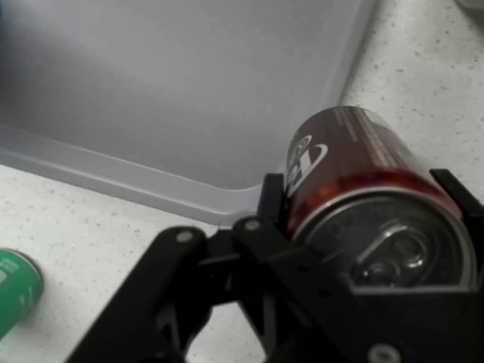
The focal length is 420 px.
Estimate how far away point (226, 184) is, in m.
0.29
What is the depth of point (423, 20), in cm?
25.2
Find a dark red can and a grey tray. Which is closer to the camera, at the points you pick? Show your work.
Dark red can: pixel (374, 216), depth ≈ 13.0 cm
Grey tray: pixel (142, 86), depth ≈ 27.1 cm
Compare the depths: 13.0 < 27.1
Closer to the camera: dark red can
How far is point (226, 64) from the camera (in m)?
0.26
